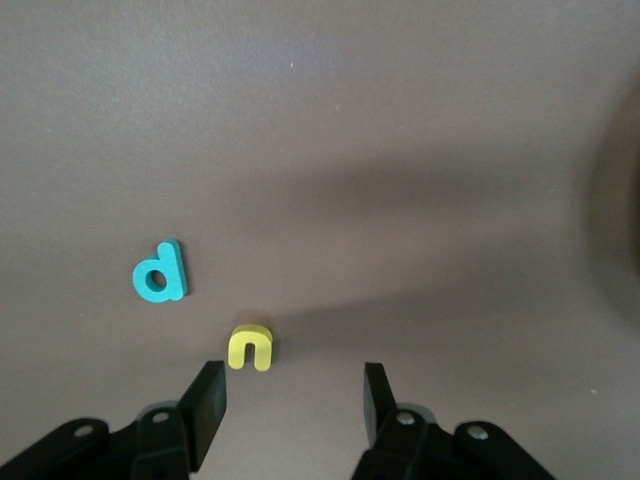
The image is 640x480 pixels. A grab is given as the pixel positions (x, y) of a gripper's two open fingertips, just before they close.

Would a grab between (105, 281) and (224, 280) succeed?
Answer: Yes

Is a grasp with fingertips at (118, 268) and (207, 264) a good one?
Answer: Yes

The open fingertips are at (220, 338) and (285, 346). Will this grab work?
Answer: Yes

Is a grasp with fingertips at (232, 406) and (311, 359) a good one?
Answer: No

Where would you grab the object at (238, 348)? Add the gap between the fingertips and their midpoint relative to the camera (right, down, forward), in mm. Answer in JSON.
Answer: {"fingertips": [[212, 343], [292, 345]], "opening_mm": 44, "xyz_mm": [-39, 57, 213]}

